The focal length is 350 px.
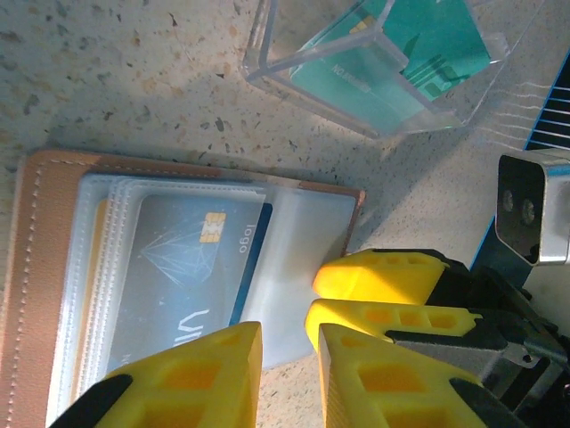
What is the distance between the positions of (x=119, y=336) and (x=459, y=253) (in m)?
0.478

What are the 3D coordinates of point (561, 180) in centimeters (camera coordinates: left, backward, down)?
(-9.8, -12.1, -1.2)

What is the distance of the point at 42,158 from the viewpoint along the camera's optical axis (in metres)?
0.083

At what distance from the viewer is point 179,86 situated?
10.4 cm

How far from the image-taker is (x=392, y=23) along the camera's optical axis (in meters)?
0.114

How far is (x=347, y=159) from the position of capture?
0.187 metres

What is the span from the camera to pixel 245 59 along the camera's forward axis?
0.383 feet

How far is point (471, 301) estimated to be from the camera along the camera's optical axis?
171mm

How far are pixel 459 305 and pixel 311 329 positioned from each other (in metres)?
0.081

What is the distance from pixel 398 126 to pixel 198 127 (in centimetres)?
11.7

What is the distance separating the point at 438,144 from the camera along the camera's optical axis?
10.81 inches

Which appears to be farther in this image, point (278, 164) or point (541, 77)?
point (541, 77)

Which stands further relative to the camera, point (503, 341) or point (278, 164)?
point (278, 164)

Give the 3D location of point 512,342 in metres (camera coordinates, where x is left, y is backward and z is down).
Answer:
(-0.077, -0.116, 0.044)

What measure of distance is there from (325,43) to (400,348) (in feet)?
0.300

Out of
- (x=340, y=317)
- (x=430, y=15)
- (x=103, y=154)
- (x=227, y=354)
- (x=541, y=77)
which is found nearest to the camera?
(x=227, y=354)

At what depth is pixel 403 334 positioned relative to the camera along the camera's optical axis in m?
0.121

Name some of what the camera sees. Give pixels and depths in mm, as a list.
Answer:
- gold chip (213,227): 117 mm
- teal-blue credit cards (419,41): 126 mm
